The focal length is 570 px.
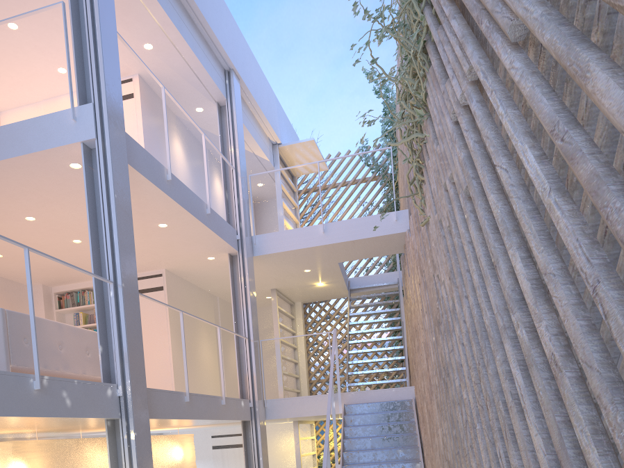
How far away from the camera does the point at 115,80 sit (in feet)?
10.6

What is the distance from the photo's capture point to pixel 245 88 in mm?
5468

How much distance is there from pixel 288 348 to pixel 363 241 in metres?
1.86

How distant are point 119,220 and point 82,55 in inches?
33.2

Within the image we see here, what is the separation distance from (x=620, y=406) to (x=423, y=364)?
107 inches

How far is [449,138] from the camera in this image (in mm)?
1836

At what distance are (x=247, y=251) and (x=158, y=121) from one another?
45.1 inches

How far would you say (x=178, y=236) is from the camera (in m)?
4.34

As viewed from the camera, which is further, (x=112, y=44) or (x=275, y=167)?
(x=275, y=167)

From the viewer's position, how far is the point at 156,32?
4402 mm

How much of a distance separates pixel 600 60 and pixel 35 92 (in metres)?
4.83

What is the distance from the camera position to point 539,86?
910mm

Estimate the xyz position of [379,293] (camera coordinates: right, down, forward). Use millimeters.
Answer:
(691, 587, 6097)

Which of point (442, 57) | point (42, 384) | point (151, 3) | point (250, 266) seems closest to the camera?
point (442, 57)

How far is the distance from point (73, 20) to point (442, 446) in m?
2.67

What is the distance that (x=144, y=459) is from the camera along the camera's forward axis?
2.61 metres

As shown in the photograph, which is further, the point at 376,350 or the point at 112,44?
the point at 376,350

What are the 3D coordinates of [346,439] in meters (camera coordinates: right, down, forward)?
(0.25, 1.36, 3.81)

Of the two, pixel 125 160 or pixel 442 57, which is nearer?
pixel 442 57

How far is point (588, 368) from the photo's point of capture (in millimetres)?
634

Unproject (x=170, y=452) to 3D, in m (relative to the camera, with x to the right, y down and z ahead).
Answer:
(-1.20, 1.75, 4.55)

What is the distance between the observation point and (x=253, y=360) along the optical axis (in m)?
4.48

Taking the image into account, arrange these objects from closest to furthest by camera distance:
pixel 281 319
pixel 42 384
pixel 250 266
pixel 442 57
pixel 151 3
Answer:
1. pixel 442 57
2. pixel 42 384
3. pixel 151 3
4. pixel 250 266
5. pixel 281 319
